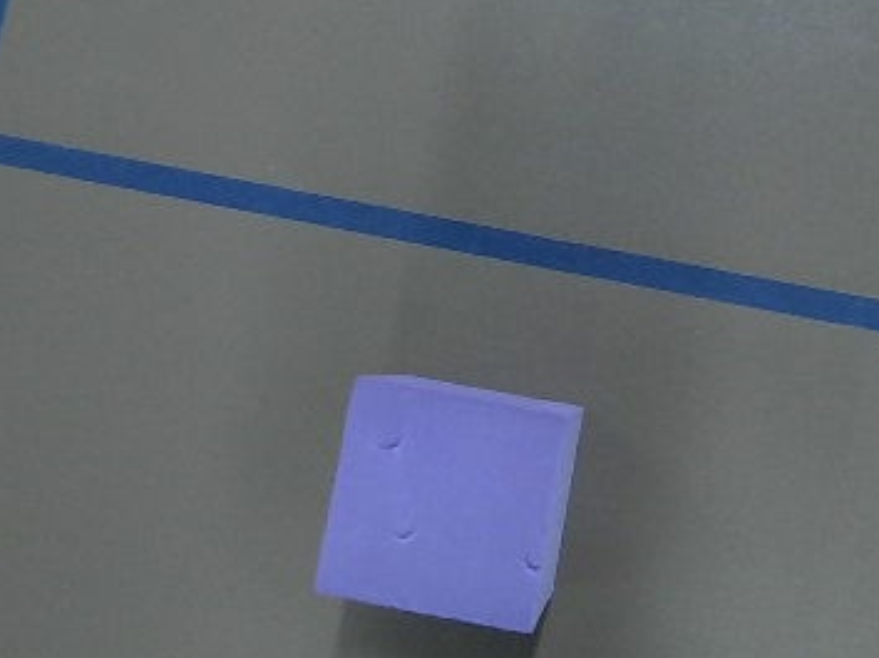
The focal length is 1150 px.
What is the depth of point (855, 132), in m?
0.373
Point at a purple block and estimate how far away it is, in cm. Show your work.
Pixel: (450, 500)
Opposite edges: (336, 479), (561, 521)
Span in the image = √((561 - 336)² + (521 - 479)²) = 229 px
Physical span ≈ 6.3 cm
Depth = focal length × physical span / span in the image = 1150 × 6.3 / 229 = 31.6 cm
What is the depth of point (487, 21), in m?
0.383
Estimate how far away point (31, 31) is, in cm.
39.3
